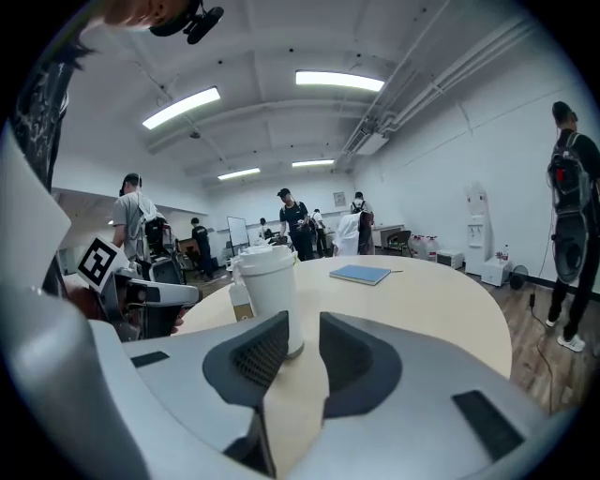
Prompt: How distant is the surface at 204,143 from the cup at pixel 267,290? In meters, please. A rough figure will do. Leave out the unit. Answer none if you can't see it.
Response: 4.4

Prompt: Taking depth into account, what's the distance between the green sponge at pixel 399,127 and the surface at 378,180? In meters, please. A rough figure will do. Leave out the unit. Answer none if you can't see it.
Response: none

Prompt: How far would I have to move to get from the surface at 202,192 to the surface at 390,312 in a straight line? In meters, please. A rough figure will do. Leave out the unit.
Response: 6.2

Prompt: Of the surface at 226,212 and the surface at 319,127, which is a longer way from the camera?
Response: surface at 226,212

